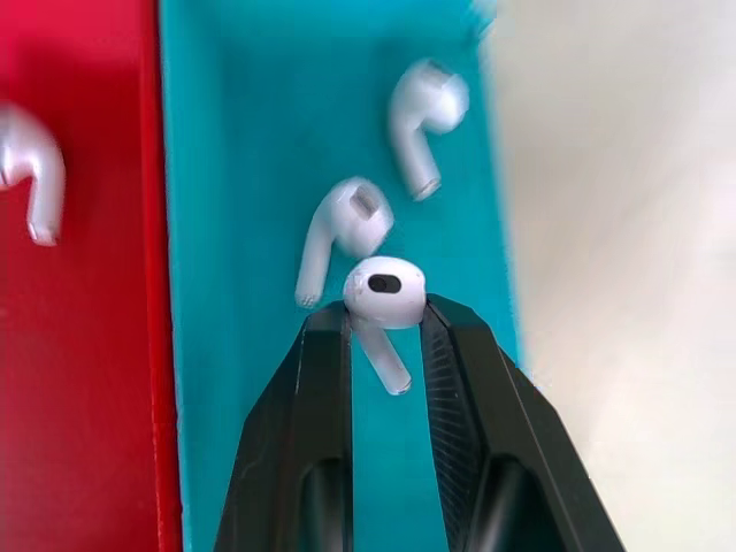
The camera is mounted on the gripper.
<question>Say which is more distant from the camera: the spot at [626, 208] or the spot at [182, 466].
A: the spot at [182, 466] B: the spot at [626, 208]</question>
<answer>B</answer>
<question>Say which is more distant from the camera: the spot at [282, 386] or the spot at [69, 177].
A: the spot at [282, 386] B: the spot at [69, 177]</question>
<answer>B</answer>
<question>Say which is more distant from the camera: the spot at [312, 369] or the spot at [431, 148].
A: the spot at [312, 369] B: the spot at [431, 148]</question>
<answer>B</answer>
<question>I need to know: is the spot at [575, 269] over 24 centimeters from the camera?
A: No B: Yes</question>
<answer>A</answer>
<question>How much is the distance from the spot at [312, 369] to the spot at [431, 148]?
A: 7.0 centimeters B: 4.9 centimeters C: 3.5 centimeters D: 9.9 centimeters</question>
<answer>D</answer>
<question>How far do you reckon the spot at [182, 466] is from the spot at [282, 386]?
A: 9.5 centimeters B: 18.5 centimeters C: 4.9 centimeters D: 2.5 centimeters</question>
<answer>C</answer>
